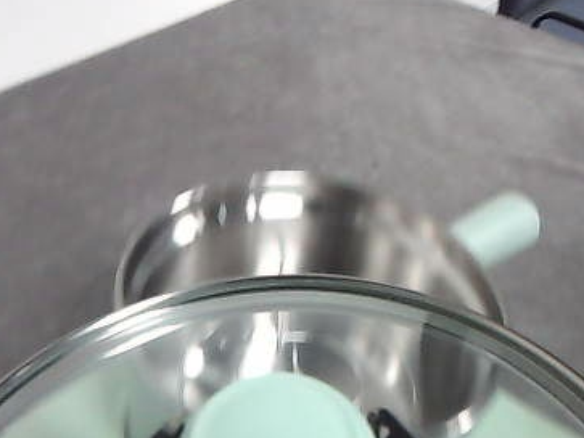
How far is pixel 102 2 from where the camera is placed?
68.1 cm

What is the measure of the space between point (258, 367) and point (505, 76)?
65.0cm

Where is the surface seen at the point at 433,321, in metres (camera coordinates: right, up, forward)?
(0.036, -0.026, 0.184)

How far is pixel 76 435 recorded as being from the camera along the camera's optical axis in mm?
169

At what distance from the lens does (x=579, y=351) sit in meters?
0.482

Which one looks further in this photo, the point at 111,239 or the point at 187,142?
the point at 187,142

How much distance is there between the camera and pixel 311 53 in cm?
75.3

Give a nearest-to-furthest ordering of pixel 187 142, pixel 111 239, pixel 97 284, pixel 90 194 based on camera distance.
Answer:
pixel 97 284 < pixel 111 239 < pixel 90 194 < pixel 187 142

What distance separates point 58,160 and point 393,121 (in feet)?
0.971

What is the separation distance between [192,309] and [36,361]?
0.040 m

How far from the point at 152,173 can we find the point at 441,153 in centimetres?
25.1

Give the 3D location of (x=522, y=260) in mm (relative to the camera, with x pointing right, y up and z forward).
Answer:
(171, -31, 547)

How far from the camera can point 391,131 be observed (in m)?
0.661

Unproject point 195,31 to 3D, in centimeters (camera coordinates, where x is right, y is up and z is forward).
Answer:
(-9.9, 19.1, 76.0)

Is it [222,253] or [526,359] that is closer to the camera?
[526,359]

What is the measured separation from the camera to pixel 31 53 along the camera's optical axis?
64.4 centimetres

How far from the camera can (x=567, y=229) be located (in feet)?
1.910

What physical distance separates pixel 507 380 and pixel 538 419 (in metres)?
0.011

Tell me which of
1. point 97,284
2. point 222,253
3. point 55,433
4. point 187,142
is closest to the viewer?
point 55,433

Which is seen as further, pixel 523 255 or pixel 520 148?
pixel 520 148

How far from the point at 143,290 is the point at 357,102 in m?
0.438

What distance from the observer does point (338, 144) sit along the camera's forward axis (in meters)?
0.635

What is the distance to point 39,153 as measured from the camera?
57.1 cm
